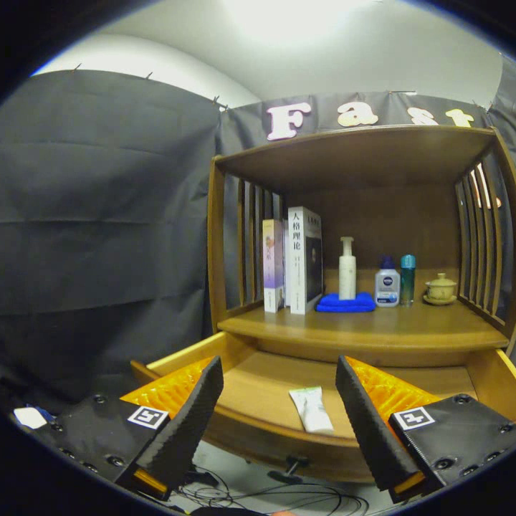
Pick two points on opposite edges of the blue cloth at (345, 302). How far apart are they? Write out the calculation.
True size ≈ 13.2 cm
Endpoints: (318, 302), (374, 302)
Size in the image = 374 - 318 = 56 px
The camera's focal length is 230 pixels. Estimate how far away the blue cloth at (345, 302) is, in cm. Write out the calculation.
Distance from the camera = focal length × true size / size in the image = 230 × 13.2 / 56 = 54.2 cm
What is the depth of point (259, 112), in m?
1.234
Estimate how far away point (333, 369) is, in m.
0.447
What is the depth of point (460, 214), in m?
0.505
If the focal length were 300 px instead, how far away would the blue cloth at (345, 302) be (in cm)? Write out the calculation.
Distance from the camera = focal length × true size / size in the image = 300 × 13.2 / 56 = 70.7 cm
